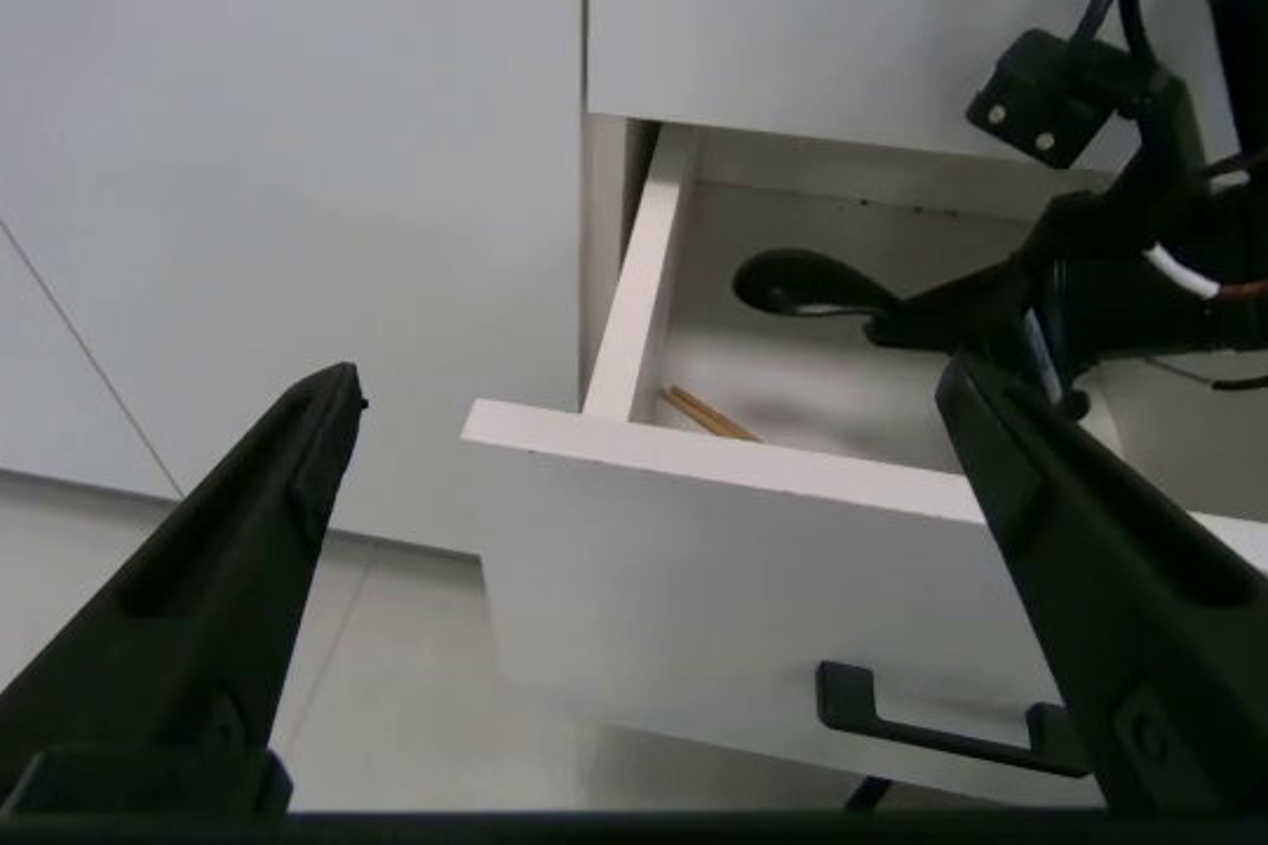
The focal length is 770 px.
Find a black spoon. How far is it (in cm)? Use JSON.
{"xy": [794, 282], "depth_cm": 35.8}
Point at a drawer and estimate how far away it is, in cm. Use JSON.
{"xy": [705, 562], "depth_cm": 24.1}
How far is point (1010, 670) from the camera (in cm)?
25.6
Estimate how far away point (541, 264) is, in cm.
40.1
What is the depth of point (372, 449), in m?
0.555
